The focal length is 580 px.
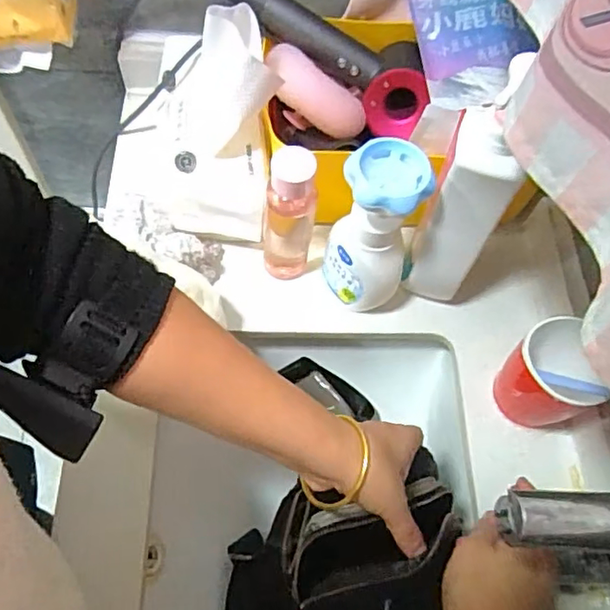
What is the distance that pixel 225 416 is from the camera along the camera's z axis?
1.145 ft

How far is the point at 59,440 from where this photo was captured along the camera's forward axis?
324 millimetres

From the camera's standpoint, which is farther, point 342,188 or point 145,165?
point 145,165

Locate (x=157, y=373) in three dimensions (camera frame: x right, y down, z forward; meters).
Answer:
(-0.083, 0.038, 0.326)

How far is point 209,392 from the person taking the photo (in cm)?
34.0

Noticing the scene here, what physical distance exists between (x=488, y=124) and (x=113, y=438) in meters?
0.41

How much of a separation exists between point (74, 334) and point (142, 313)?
0.04 meters

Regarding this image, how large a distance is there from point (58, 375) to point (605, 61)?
31.9 cm

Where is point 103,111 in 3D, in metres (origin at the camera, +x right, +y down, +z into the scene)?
(-0.279, -0.268, 0.805)

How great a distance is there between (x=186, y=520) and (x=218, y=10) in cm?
50.0

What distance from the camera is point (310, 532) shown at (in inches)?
17.19

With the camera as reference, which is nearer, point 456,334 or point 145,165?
point 456,334

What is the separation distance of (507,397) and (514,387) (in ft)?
0.05

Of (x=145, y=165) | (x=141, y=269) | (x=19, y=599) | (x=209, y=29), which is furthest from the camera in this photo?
(x=145, y=165)

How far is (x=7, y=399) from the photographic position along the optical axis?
31.2cm

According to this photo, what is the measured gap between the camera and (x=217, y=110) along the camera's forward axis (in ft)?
1.76

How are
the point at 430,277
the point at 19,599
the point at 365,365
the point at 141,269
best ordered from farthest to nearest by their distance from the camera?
1. the point at 365,365
2. the point at 430,277
3. the point at 141,269
4. the point at 19,599

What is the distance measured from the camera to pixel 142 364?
0.32 m

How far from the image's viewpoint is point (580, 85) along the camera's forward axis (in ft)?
0.96

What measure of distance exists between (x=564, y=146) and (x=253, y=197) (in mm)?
316

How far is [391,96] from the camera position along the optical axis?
620 millimetres

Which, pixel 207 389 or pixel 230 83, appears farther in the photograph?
pixel 230 83

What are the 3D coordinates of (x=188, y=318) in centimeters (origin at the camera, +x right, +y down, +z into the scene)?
(-6.8, 0.8, 33.9)
